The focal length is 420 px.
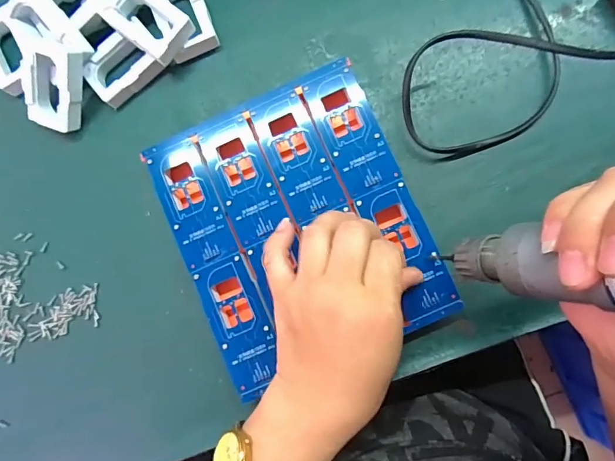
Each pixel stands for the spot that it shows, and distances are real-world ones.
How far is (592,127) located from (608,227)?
0.20 metres

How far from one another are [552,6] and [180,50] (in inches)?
10.70

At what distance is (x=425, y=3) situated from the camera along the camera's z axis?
0.31 m

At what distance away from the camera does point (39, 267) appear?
1.056ft

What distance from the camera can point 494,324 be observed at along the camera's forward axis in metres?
0.29

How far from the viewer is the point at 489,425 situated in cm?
33.5

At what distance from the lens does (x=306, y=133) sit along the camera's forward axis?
0.29m

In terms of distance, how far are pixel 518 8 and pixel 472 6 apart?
0.03 m

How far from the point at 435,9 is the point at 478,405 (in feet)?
1.04

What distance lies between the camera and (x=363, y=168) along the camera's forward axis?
288 mm

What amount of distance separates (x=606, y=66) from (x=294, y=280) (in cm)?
26.6

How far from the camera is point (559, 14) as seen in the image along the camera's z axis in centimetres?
30.5

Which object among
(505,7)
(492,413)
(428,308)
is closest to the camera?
(428,308)

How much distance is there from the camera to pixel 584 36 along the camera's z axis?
304 mm

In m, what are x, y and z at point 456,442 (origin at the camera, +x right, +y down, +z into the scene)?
(0.107, 0.151, 0.303)

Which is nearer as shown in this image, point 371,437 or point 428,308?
point 428,308

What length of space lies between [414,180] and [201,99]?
17.8cm

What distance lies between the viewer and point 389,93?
31.3 centimetres

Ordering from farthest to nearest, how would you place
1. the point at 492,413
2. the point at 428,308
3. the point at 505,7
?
the point at 492,413 > the point at 505,7 > the point at 428,308

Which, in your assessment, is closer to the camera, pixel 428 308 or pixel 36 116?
pixel 428 308

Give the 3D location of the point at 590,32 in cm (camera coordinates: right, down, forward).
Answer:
(20.3, -14.2, 30.5)

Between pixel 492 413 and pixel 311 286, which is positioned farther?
pixel 492 413

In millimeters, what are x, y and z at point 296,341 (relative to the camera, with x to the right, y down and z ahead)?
(-6, 62, 236)
